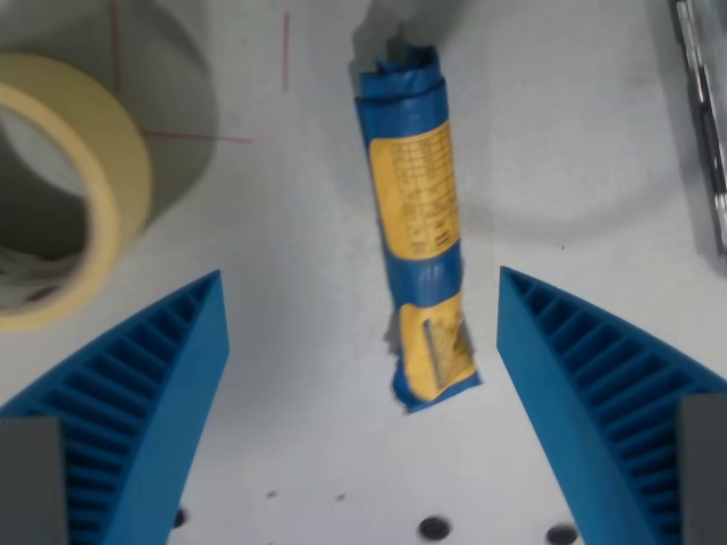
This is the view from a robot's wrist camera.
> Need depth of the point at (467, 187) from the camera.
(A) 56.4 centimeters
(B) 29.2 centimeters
B
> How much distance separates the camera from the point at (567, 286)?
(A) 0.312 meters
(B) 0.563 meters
A
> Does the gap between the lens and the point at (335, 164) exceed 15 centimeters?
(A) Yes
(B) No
A
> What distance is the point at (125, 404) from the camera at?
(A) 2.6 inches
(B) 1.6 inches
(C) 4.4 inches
C
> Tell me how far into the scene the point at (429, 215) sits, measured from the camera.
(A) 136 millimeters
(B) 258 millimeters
B
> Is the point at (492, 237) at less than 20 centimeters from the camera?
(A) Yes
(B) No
B
